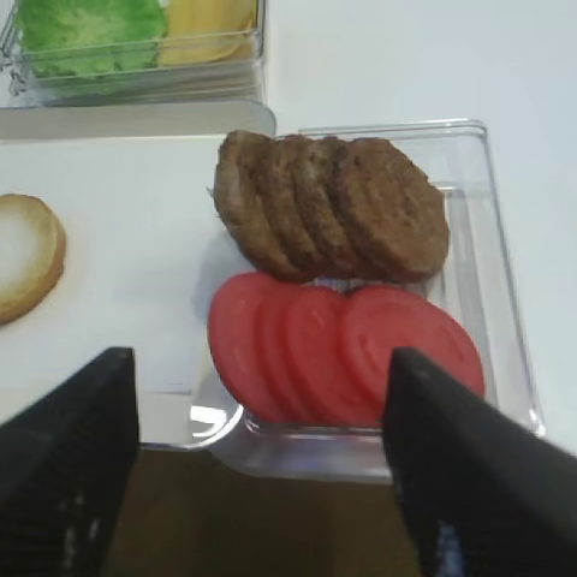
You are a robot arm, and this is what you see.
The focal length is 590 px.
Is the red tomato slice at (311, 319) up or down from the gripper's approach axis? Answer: down
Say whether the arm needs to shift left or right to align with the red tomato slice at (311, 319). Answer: right
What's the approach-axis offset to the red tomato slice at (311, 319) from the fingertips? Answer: 16.4 cm
